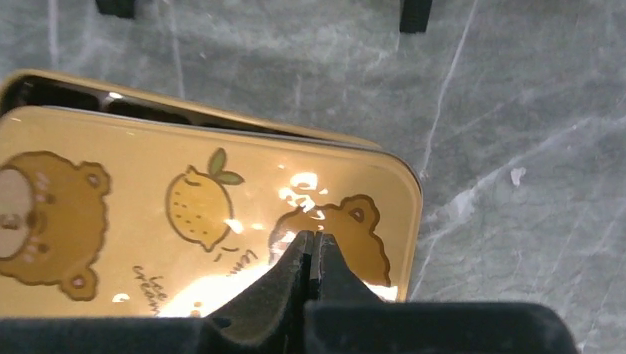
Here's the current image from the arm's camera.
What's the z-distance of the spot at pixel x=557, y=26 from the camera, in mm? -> 218 mm
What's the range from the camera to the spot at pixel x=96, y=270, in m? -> 0.188 m
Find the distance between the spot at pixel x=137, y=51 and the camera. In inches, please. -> 9.6 in
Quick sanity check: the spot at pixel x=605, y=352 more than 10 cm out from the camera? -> yes
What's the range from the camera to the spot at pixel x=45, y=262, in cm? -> 18.9 cm
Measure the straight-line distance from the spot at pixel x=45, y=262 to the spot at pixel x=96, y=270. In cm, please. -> 2.2 cm
